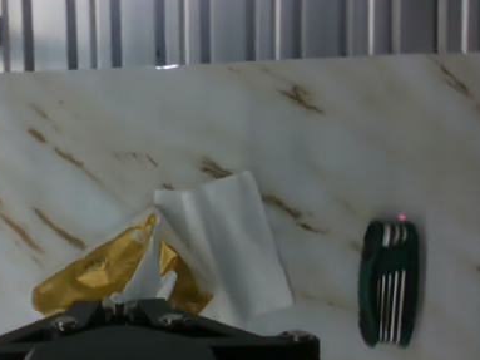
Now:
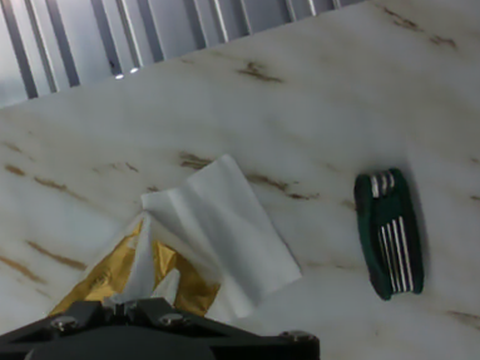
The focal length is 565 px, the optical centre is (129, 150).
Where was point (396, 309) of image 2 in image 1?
[379, 357]
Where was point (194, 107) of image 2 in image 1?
[229, 116]
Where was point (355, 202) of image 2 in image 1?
[363, 246]
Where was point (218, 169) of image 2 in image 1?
[236, 183]
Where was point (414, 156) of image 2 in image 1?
[431, 216]
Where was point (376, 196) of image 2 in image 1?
[385, 245]
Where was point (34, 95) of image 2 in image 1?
[74, 67]
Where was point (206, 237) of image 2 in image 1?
[209, 246]
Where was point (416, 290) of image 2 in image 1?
[402, 343]
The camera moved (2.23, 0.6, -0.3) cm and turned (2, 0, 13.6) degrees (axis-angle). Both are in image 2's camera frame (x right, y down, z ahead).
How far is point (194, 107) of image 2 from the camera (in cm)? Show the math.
Same point in image 1: (229, 116)
Lens distortion: small
Without the rotation = (229, 116) rotated by (-2, 0, -13.6) degrees = (220, 113)
Shift in x = 220 − 194 = 26 px
Pixels from centre = 220 − 129 = 91 px
Depth = (focal length × move right − pixels from centre × move ahead) / shift = (565 × 2.23 − 91 × (-0.3)) / 26 = (1259.95 − (-27.3)) / 26 = 1287.25 / 26 = 49.5 cm
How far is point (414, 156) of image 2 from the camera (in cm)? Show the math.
Same point in image 1: (431, 216)
Lens distortion: small
Without the rotation = (431, 216) rotated by (-2, 0, -13.6) degrees = (441, 163)
Shift in x = 441 − 414 = 27 px
Pixels from centre = 441 − 129 = 312 px
Depth = (focal length × move right − pixels from centre × move ahead) / shift = (565 × 2.23 − 312 × (-0.3)) / 27 = (1259.95 − (-93.6)) / 27 = 1353.55 / 27 = 50.1 cm
